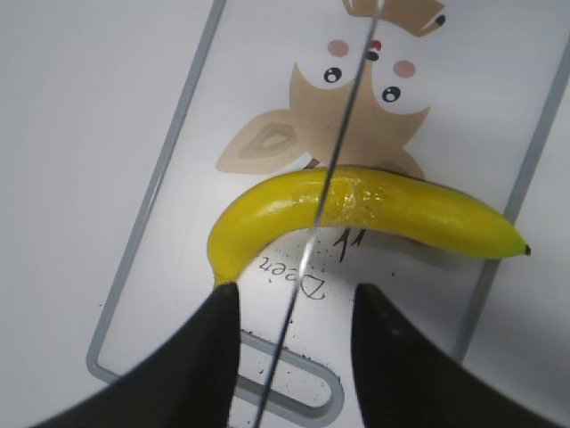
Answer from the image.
A tray lid slides in from the camera's right side. Which is hidden first: the banana at (442,218) or the blade at (309,245)? the banana
In image pixel coordinates, with x growing rightward, does the blade at (309,245) have a larger x value than the banana at (442,218)? no
